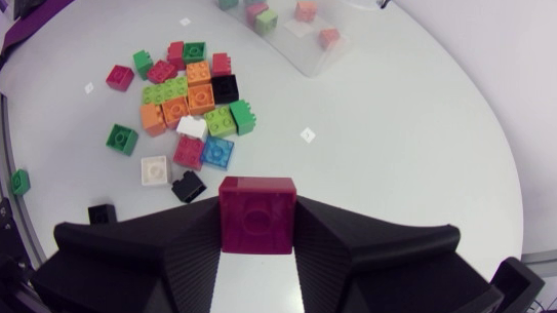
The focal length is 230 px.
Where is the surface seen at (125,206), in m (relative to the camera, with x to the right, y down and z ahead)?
(-0.186, 0.066, 0.238)

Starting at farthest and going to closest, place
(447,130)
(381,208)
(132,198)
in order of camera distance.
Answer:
(447,130), (381,208), (132,198)

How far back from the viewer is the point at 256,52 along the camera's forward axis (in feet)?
1.071

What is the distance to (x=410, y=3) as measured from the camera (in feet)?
1.386

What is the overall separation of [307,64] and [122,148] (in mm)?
269

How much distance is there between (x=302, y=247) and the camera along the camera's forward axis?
8.2 centimetres

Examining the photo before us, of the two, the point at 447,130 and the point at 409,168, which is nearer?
the point at 409,168

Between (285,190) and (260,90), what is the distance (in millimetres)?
242

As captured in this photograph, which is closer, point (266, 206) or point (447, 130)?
point (266, 206)

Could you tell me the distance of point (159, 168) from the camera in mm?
238

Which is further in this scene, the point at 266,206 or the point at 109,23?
the point at 109,23

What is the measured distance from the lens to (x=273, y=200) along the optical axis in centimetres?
9.1

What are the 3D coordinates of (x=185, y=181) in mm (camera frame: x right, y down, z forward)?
(-97, 27, 231)

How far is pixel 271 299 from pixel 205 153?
0.188 meters

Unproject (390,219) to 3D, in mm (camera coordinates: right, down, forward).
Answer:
(154, 87, 287)

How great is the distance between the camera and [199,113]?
275mm

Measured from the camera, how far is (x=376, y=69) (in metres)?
0.356

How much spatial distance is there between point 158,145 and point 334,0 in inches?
10.24

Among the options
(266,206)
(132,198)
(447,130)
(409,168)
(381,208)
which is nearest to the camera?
(266,206)

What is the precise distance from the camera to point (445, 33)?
1.340ft

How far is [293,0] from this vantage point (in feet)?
0.713

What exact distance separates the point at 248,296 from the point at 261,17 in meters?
0.363

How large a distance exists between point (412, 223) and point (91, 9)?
74.0cm
